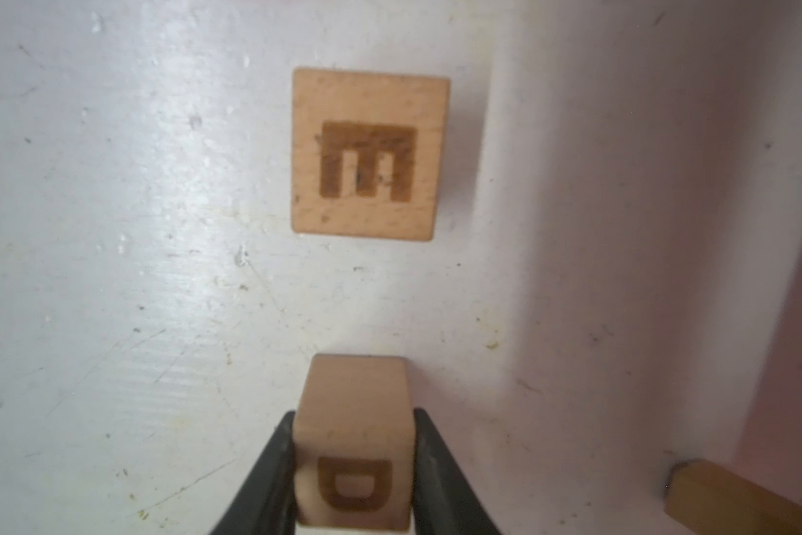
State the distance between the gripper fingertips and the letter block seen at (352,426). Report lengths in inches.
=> roughly 0.8 in
